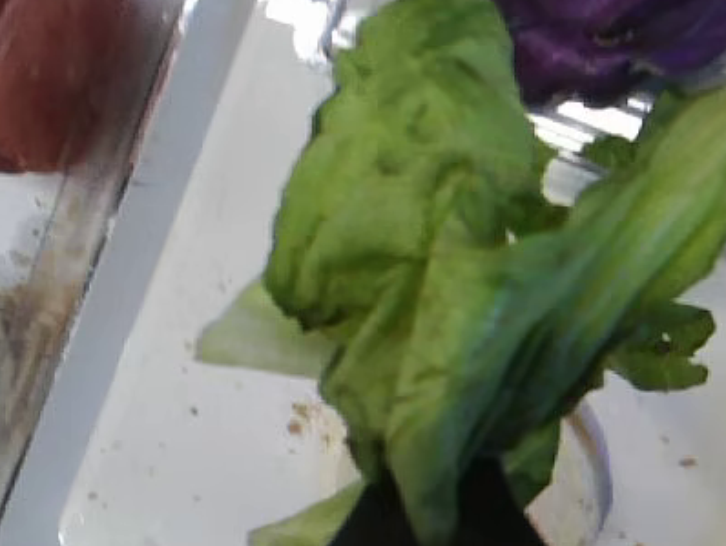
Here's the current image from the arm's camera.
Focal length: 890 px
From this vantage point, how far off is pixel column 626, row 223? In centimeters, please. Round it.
11
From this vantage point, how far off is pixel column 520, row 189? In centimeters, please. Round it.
11
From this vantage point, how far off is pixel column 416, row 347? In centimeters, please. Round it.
10
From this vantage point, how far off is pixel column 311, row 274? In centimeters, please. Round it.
12
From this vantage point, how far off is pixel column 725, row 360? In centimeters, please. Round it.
28
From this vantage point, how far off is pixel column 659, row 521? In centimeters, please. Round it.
29
